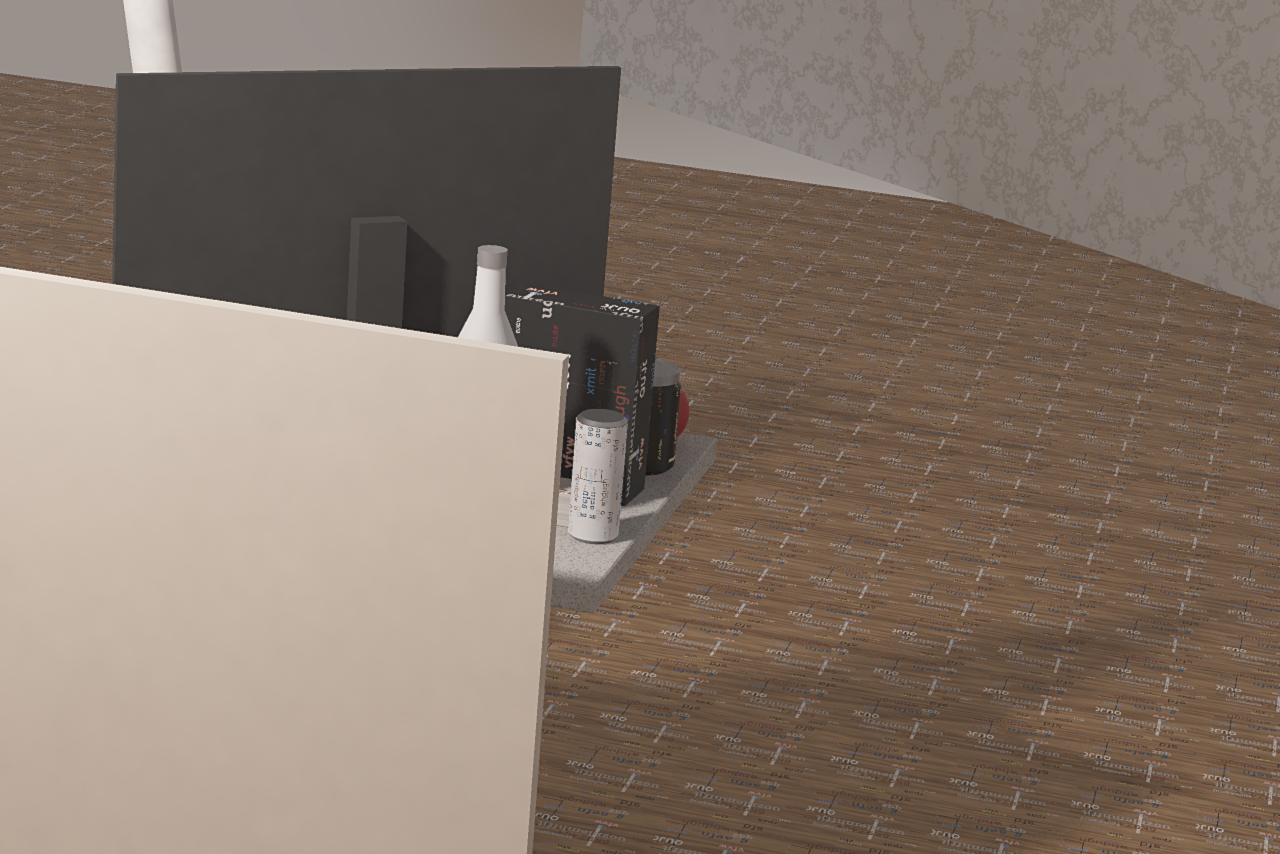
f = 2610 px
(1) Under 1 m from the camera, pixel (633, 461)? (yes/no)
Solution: no
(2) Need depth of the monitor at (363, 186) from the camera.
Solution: approx. 2.82 m
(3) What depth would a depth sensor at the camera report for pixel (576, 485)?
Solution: approx. 2.71 m
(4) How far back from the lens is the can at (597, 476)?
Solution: approx. 2.70 m
